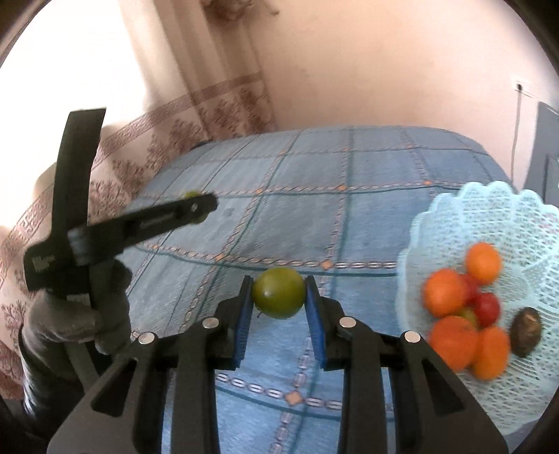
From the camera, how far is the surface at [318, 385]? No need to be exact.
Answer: 129 mm
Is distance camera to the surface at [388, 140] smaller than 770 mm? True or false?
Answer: true
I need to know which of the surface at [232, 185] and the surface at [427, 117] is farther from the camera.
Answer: the surface at [427, 117]
